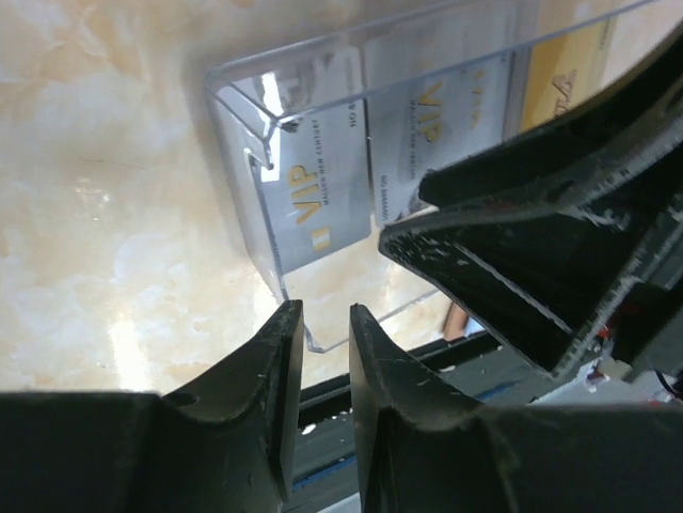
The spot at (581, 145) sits 16.0 cm from the camera.
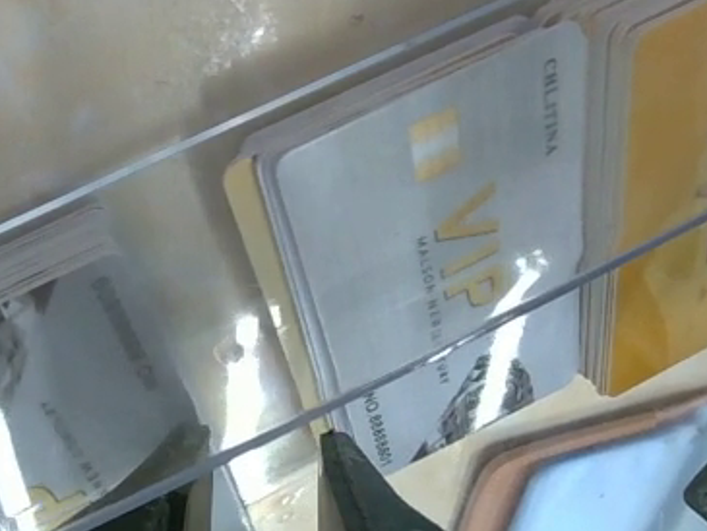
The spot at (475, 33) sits 14.3 cm from the camera.
